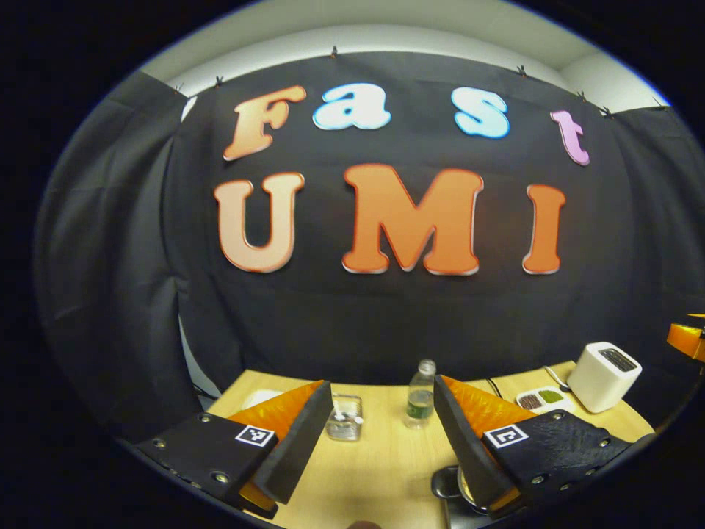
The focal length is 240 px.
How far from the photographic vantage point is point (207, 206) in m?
0.545

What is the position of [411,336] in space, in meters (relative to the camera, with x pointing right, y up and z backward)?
(0.144, -0.203, -0.546)

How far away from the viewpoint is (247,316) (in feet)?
1.948

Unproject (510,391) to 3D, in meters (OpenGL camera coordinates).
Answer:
(0.375, -0.358, -0.395)

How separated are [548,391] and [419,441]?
35.7cm

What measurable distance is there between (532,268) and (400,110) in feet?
1.766

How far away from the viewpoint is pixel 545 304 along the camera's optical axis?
46.3 cm

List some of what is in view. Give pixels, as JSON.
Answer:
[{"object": "wire basket", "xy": [344, 425]}, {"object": "white toaster", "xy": [604, 375]}, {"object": "water bottle", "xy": [420, 393]}, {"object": "black slab", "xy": [452, 511]}]

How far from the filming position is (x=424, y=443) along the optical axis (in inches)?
12.09

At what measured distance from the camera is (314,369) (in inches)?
24.26

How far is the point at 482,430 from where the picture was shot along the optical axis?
0.064m

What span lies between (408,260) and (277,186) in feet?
1.162

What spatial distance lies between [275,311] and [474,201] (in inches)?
22.03

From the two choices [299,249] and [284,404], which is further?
[299,249]

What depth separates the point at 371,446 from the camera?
1.033 ft

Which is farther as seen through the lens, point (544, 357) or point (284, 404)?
point (544, 357)

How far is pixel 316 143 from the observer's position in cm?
46.6
